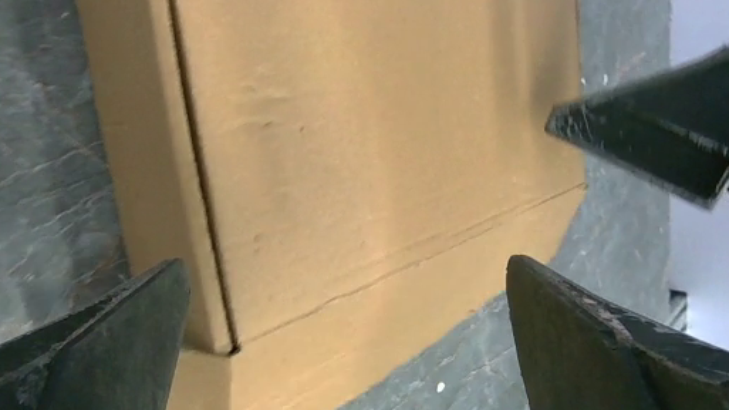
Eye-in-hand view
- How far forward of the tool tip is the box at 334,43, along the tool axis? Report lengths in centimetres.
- Roughly 8.3 centimetres
